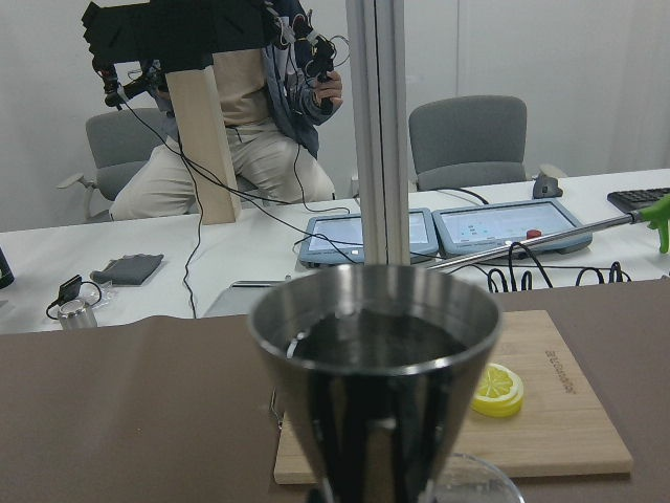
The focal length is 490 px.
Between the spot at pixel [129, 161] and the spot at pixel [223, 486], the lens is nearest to the spot at pixel [223, 486].
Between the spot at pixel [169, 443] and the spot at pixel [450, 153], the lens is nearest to the spot at pixel [169, 443].
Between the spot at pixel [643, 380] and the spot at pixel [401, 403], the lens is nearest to the spot at pixel [401, 403].
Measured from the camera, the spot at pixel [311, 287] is 18.7 centimeters away.
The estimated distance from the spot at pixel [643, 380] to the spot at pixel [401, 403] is 50.9 centimeters.
